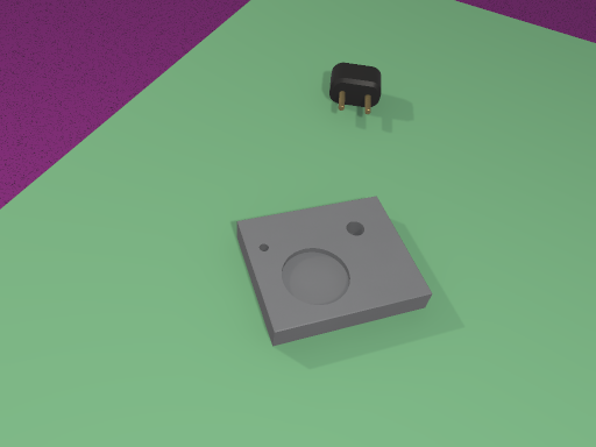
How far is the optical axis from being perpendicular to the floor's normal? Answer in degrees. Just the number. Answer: 49
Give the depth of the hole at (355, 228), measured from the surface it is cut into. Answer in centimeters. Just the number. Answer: 1
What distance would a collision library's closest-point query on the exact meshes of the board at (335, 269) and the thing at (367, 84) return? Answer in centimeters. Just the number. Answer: 8
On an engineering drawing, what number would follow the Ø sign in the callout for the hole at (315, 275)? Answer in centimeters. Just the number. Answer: 4
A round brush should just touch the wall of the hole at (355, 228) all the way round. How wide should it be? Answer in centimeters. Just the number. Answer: 1
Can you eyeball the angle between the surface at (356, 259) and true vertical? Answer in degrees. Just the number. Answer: 90
